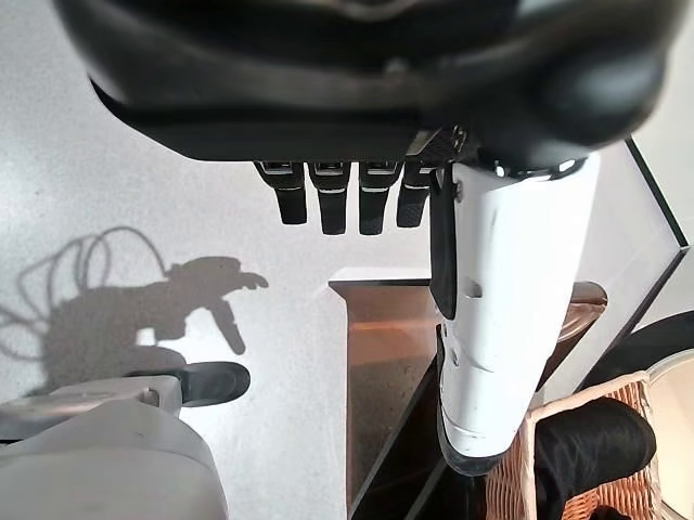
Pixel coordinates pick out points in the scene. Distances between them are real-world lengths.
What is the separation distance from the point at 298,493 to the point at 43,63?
0.774 m

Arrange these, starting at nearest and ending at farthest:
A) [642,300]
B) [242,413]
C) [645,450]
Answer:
[645,450] < [242,413] < [642,300]

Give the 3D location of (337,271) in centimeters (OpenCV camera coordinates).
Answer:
(-3.7, 3.1, 69.2)

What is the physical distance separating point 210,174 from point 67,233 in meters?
0.221

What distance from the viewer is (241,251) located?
60.6 cm

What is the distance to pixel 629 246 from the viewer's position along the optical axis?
1232 millimetres

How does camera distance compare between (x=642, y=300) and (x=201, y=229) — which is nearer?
(x=201, y=229)

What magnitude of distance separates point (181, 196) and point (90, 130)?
0.156m

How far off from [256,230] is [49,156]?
0.305 meters

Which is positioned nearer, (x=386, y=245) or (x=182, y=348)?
(x=182, y=348)

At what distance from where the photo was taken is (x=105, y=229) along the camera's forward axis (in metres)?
0.516

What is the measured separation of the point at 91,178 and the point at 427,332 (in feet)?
2.191

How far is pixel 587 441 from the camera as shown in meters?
0.374

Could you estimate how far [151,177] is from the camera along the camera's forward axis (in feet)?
1.835

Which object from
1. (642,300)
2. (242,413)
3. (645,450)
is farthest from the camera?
(642,300)

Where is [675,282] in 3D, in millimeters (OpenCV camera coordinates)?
(1116, 92, 1221)

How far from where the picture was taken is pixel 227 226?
0.602 meters

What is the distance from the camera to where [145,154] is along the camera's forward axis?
563mm

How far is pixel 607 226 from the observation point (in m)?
1.184

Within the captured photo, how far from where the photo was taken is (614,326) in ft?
3.618

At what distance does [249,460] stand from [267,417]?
6.6 cm

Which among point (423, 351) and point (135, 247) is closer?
point (135, 247)

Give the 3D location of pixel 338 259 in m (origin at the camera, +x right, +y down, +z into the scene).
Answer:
(-0.035, 0.007, 0.699)
